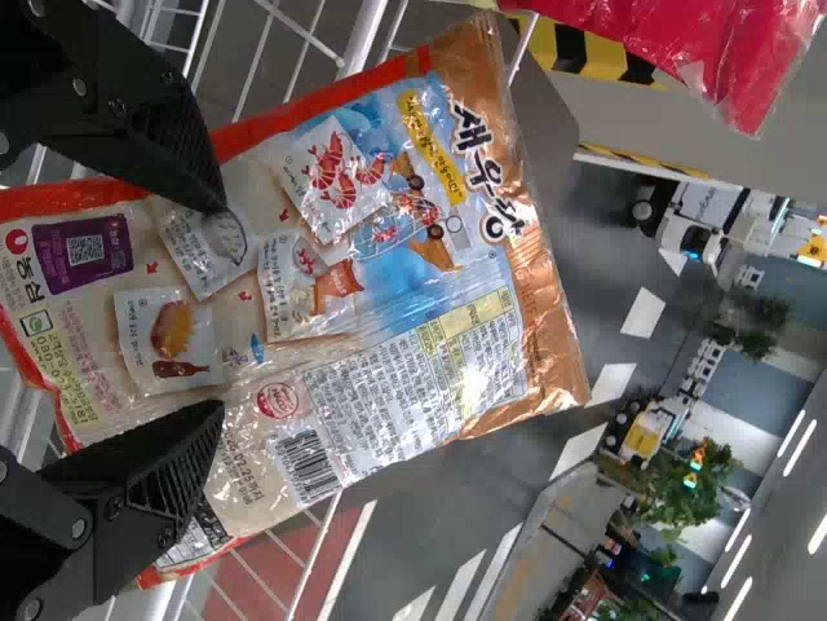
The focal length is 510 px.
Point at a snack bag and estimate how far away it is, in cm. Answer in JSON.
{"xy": [371, 311], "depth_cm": 19.1}
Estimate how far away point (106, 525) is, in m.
0.116
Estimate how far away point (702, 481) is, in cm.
698.3
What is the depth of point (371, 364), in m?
0.190
